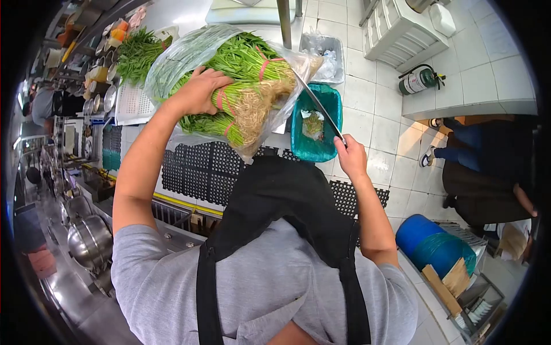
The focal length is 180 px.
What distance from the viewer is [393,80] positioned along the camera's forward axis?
1268mm

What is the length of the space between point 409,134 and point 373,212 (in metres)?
1.45

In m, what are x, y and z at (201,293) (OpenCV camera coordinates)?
(-0.089, 0.148, 0.160)

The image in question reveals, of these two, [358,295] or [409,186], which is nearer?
[358,295]

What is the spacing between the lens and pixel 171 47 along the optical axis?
37.9 centimetres

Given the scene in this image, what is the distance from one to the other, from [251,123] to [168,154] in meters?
1.56

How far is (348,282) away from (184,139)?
0.57m

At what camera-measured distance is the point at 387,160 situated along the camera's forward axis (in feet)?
4.51

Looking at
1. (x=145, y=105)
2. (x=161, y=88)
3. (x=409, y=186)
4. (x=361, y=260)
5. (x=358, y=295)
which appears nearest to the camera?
(x=358, y=295)

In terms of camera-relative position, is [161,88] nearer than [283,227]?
No

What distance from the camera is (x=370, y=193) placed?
17.19 inches

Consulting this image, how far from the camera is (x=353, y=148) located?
18.32 inches

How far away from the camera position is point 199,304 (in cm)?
14.5

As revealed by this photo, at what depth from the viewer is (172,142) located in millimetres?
490

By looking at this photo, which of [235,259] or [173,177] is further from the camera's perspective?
[173,177]

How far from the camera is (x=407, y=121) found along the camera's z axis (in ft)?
4.28

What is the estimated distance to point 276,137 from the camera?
4.911 ft

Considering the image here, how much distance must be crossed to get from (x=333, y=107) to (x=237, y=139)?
0.70 m

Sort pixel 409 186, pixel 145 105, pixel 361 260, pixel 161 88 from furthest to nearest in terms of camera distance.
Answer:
pixel 409 186, pixel 145 105, pixel 161 88, pixel 361 260

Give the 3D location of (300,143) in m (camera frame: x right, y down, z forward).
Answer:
(0.152, -0.168, 1.089)

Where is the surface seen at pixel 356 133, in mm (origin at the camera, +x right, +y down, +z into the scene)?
(700, -313, 1397)

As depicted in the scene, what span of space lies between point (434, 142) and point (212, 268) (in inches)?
81.84

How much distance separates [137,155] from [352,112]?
5.019 ft
